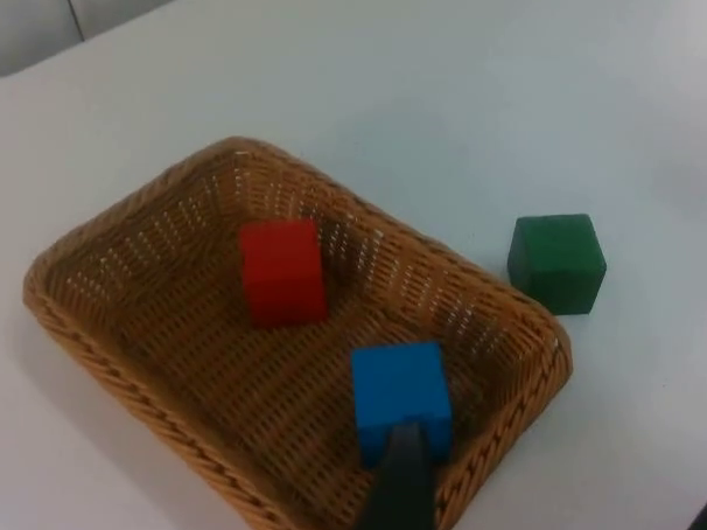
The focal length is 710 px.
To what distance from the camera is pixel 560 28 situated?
72.0 cm

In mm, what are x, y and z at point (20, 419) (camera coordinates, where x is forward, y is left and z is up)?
(443, 204, -95)

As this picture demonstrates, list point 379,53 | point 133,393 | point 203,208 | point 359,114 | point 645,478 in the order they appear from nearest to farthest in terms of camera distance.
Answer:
point 133,393 < point 645,478 < point 203,208 < point 359,114 < point 379,53

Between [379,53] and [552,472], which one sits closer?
[552,472]

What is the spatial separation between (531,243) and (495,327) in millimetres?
71

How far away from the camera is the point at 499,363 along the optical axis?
1.438ft

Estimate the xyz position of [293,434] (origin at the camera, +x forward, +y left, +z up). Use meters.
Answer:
(0.425, 0.036, -0.101)

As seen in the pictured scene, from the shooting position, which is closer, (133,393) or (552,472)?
(133,393)

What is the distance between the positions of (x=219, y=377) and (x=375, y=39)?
409mm

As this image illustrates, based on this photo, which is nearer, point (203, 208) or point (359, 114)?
point (203, 208)

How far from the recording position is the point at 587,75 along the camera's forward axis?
668mm

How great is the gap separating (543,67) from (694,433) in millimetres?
381

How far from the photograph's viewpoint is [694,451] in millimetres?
421

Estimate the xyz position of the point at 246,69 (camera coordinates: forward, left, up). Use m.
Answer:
(0.685, 0.101, 0.185)

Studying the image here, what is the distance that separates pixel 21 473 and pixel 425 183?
0.350m

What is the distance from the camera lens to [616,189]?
568 millimetres

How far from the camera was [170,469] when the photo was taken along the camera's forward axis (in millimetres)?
418

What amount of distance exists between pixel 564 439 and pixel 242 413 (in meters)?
0.194

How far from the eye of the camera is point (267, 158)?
51.0cm

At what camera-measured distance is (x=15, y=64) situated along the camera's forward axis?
0.708 meters

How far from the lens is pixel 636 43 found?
2.297 ft

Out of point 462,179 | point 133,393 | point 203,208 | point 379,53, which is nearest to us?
point 133,393

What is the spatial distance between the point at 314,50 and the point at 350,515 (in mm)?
467
